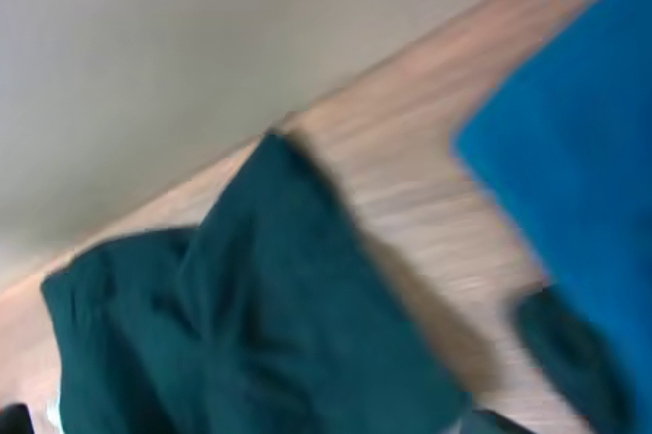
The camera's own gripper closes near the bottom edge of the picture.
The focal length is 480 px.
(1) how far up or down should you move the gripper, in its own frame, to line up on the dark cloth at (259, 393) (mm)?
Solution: down by 183 millimetres
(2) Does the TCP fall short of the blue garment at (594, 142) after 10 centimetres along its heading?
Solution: yes
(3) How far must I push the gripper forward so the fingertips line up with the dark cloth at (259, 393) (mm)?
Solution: approx. 223 millimetres
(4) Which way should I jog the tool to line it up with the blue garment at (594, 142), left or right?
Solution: right
